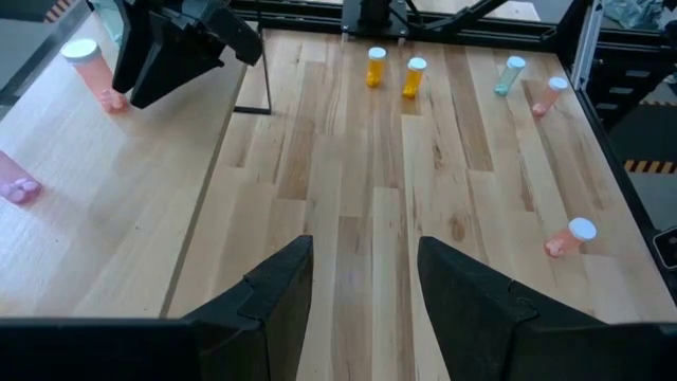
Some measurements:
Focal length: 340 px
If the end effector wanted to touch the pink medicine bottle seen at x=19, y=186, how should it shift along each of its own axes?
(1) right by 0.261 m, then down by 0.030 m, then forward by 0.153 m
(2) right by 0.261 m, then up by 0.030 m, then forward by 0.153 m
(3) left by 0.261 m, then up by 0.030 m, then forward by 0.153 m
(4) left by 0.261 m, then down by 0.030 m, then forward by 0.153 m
(4)
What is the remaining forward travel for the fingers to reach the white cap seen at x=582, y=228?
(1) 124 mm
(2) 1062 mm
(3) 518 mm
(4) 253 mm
(4)
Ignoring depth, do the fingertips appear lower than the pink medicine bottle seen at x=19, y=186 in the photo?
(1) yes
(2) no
(1)
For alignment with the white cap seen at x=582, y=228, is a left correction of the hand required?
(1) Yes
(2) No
(2)
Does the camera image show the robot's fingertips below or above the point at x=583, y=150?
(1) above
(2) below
(2)
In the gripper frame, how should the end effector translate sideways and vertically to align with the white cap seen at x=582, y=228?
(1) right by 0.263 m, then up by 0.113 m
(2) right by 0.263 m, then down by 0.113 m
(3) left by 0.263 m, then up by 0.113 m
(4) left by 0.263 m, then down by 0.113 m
(2)
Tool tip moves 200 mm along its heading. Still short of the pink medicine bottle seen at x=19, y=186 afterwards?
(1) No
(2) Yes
(1)
